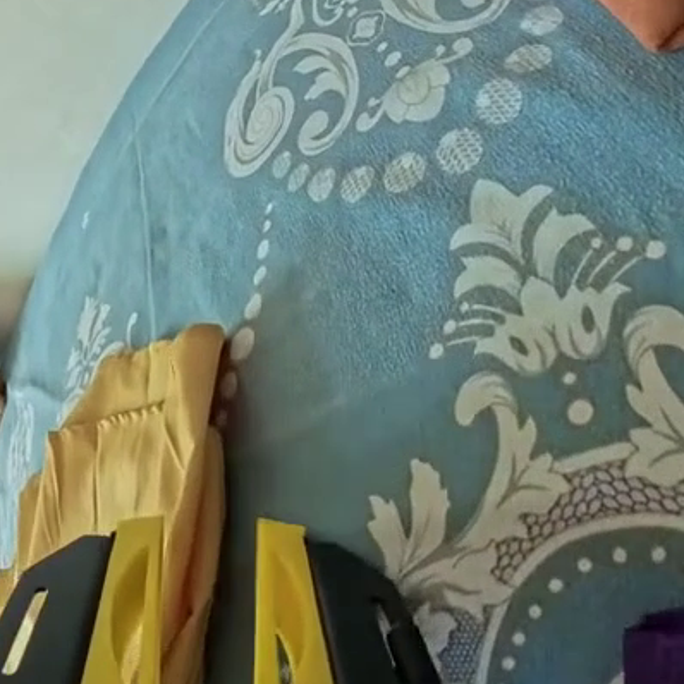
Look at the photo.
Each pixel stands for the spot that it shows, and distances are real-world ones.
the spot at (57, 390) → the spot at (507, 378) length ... 68 cm
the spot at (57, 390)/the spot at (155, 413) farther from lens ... the spot at (57, 390)
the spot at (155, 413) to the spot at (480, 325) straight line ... 27 cm
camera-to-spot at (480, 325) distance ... 19 cm
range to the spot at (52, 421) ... 65 cm
